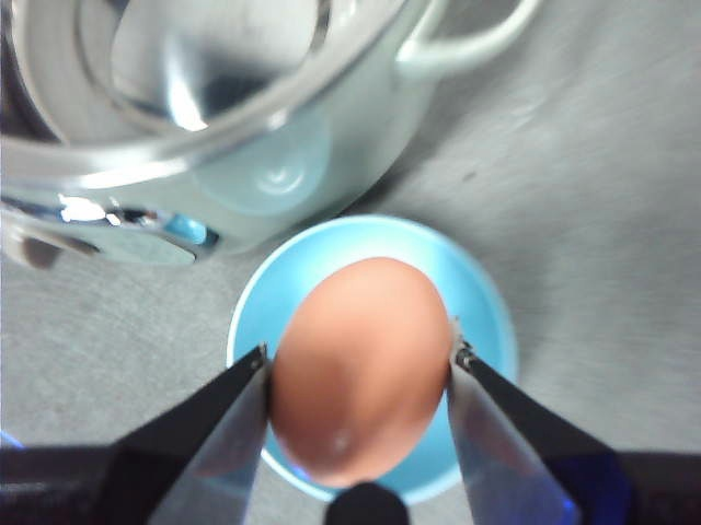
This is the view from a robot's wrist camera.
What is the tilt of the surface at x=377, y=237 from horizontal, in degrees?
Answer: 70
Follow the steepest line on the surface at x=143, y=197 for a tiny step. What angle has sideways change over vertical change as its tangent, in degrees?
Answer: 9
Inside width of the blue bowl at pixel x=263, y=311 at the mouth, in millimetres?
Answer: 114
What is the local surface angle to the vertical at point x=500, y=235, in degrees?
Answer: 90
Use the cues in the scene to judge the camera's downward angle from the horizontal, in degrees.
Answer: 80
